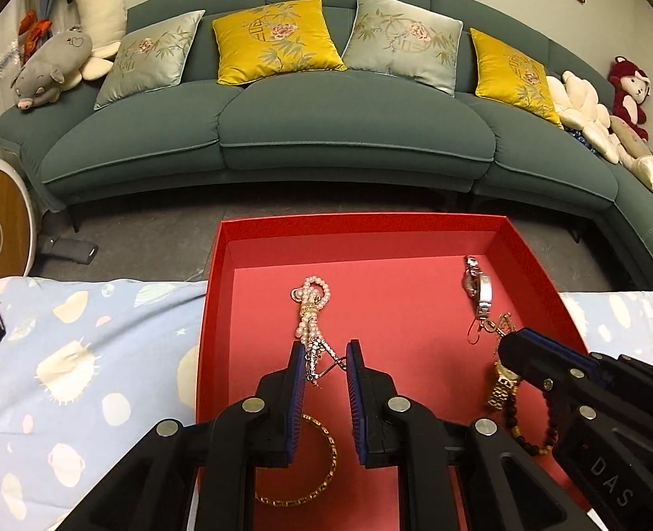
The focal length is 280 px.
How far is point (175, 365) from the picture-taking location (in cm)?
16.4

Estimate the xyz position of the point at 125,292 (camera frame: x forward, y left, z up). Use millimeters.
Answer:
(193, 167, -20)

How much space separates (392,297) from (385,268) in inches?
1.10

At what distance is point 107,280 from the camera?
2.238 ft

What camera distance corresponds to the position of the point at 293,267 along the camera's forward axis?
0.735 feet

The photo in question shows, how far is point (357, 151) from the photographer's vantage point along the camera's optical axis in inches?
24.11

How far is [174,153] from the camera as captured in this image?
58.6cm

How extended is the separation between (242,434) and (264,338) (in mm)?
123

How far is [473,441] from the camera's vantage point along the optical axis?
58 millimetres

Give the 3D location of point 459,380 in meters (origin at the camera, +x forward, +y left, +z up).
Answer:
(0.167, -0.091, -0.077)

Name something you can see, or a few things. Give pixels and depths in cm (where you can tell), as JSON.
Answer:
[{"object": "teal sofa", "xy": [354, 124], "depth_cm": 58.6}, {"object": "pearl bracelet", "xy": [310, 303]}, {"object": "silver watch", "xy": [480, 287], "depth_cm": 20.4}, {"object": "gold bangle", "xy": [313, 472]}, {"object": "gold watch", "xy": [502, 383], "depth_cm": 15.2}, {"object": "red tray", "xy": [216, 294], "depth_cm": 16.2}]

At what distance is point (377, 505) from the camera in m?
0.11

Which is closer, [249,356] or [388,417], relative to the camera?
[388,417]

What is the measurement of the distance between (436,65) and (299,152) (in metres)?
0.65

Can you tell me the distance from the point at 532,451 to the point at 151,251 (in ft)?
3.12

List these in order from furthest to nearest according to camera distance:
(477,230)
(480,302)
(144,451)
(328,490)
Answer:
(477,230) > (480,302) > (328,490) > (144,451)

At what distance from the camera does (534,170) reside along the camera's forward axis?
2.013ft

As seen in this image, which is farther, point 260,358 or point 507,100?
point 507,100
